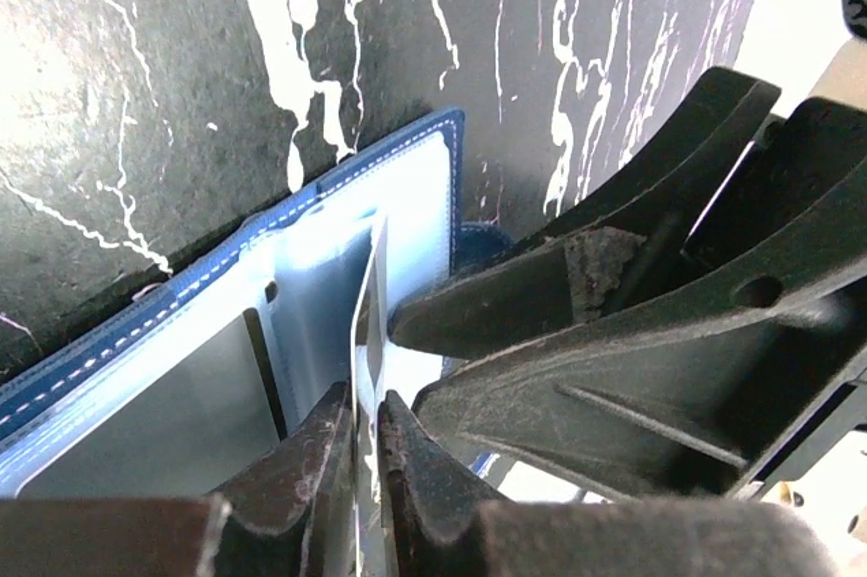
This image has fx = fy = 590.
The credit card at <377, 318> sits 16.3 cm from the camera.
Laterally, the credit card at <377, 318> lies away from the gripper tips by 0.4 cm to the right.
